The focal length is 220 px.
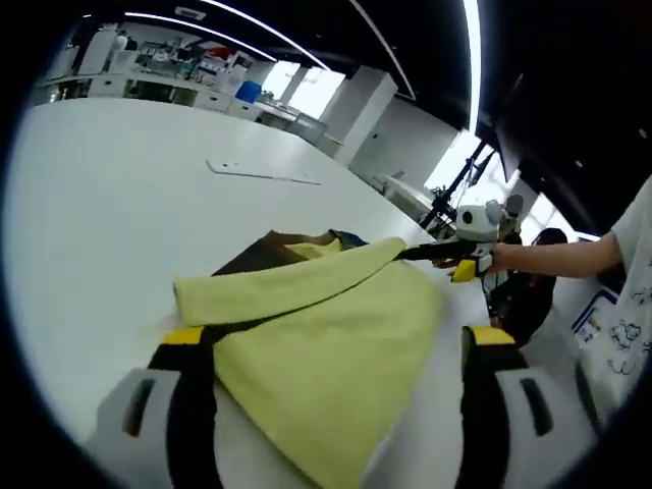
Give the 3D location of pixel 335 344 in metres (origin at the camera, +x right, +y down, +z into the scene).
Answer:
(0.000, 0.090, 0.167)

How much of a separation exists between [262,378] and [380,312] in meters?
0.162

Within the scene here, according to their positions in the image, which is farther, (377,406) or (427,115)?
(427,115)

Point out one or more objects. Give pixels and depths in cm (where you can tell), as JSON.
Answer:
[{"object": "pale strip", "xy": [263, 173], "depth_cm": 39.4}, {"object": "yellow garment", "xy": [336, 346], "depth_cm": 16.5}, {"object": "white table", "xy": [112, 204]}]

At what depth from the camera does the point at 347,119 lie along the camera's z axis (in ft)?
13.404

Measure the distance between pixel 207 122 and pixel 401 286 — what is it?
681mm

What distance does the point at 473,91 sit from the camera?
2.047 meters

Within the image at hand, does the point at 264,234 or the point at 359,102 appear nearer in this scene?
the point at 264,234

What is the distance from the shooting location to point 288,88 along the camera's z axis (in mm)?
5410

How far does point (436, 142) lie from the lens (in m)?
4.377

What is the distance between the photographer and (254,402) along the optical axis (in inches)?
3.60

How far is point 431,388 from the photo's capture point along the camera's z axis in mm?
171

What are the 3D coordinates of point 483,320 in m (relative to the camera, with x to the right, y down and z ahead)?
(0.364, 0.201, 0.409)

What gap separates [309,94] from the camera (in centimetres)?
511.6

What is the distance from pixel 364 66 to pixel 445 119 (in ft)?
7.610

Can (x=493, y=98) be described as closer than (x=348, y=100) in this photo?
Yes

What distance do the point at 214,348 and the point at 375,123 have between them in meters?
5.794

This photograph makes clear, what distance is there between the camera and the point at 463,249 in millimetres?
337
